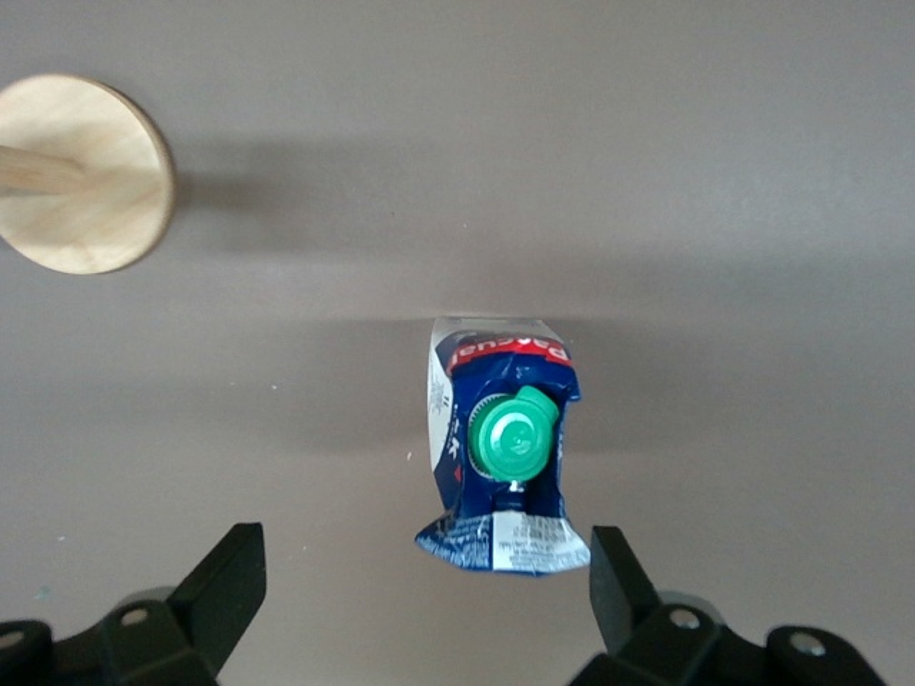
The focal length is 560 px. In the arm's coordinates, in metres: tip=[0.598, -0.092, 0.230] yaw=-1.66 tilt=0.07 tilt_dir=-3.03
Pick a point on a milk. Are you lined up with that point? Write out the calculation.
Milk: pixel (502, 442)
Going straight down, the gripper lands at: (435, 470)
Gap right in the image ≈ 0.025 m
Gap up in the image ≈ 0.023 m
Image right, in the arm's axes = (cos(yaw), sin(yaw)) = (cos(-1.66), sin(-1.66)) = (-0.089, -0.996)
Image up, in the arm's axes = (-sin(yaw), cos(yaw)) = (0.996, -0.089)
Move = gap right × image right + gap up × image up = 0.025 × (-0.089, -0.996) + 0.023 × (0.996, -0.089) = (0.021, -0.027) m
Target = tip + move = (0.598, -0.092) + (0.021, -0.027) = (0.619, -0.119) m
Distance to move = √(0.021² + (-0.027)²) = 0.034 m
Lined up (within 0.02 m)? 0.034 ≥ 0.02, so no
